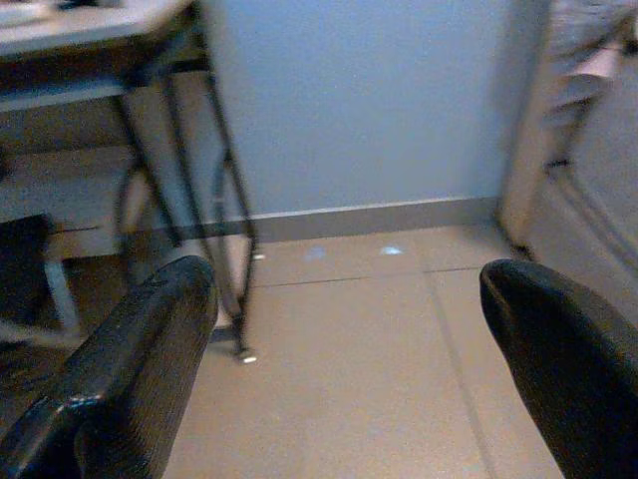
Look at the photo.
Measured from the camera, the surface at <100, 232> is 80.7 centimeters away.
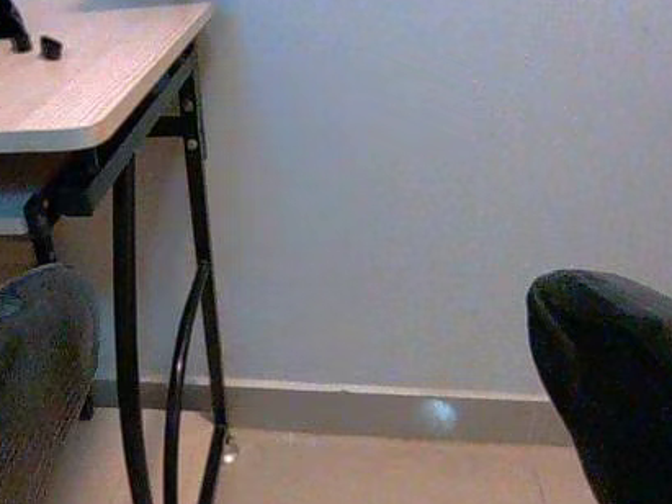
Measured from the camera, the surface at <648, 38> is 74.2 centimeters away.
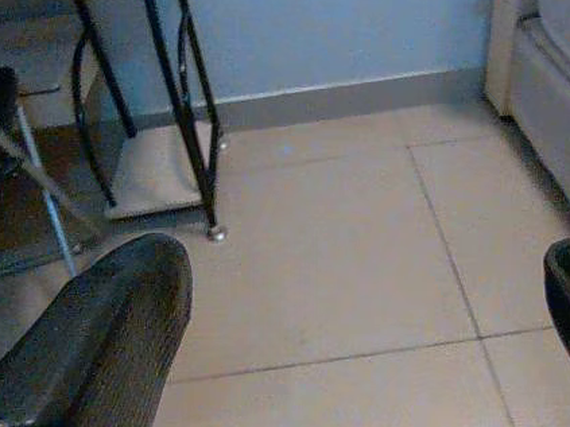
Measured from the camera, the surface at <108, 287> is 7.8 centimeters away.
